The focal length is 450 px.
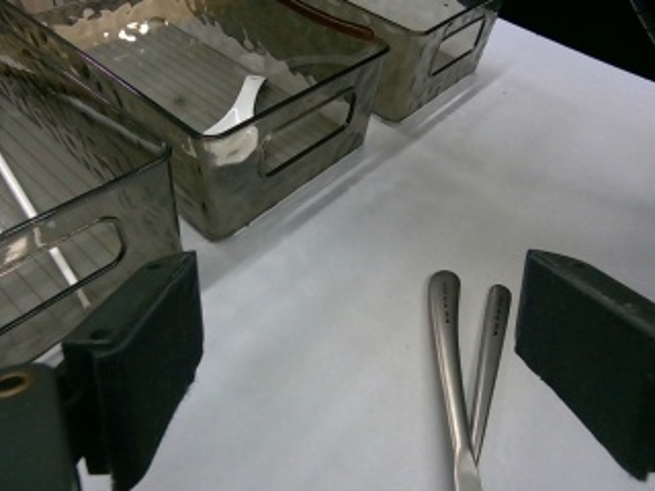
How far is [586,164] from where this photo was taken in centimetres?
36.3

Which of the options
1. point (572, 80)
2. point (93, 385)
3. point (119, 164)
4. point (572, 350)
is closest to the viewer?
point (93, 385)

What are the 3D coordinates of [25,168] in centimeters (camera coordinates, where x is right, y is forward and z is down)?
(-19.1, 27.7, -4.8)

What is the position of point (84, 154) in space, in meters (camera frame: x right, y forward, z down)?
(-0.150, 0.272, -0.056)

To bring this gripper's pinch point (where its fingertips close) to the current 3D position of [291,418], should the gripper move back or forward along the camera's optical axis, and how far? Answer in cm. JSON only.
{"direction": "forward", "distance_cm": 9.0}

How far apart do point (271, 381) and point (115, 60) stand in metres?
0.31

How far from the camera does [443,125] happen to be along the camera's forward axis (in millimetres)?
372

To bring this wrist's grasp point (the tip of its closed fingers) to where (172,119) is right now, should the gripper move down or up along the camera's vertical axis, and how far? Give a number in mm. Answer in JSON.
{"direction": "up", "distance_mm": 67}

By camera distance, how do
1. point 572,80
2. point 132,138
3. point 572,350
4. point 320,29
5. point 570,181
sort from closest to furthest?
1. point 572,350
2. point 132,138
3. point 320,29
4. point 570,181
5. point 572,80

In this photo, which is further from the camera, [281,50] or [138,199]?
[281,50]

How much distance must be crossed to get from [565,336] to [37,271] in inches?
9.65

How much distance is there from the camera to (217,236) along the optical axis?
0.844 ft

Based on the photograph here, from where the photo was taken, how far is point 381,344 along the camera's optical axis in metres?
0.23

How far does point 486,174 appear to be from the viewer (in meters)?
0.34

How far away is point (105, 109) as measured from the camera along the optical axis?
0.731 feet

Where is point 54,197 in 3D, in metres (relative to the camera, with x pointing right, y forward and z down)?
(-0.165, 0.265, -0.029)

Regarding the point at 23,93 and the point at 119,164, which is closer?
the point at 119,164

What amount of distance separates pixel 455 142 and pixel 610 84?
0.763 ft

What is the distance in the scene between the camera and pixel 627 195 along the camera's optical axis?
13.55 inches

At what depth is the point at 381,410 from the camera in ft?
0.69

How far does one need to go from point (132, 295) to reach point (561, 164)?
36.7 cm

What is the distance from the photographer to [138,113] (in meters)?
0.23

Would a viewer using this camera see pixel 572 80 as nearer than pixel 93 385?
No

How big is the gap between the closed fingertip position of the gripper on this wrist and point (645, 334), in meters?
0.06

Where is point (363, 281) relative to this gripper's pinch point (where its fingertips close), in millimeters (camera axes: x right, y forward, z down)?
(12, 145, 13)

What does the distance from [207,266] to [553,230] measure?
0.23 meters

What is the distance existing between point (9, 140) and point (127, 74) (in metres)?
0.11
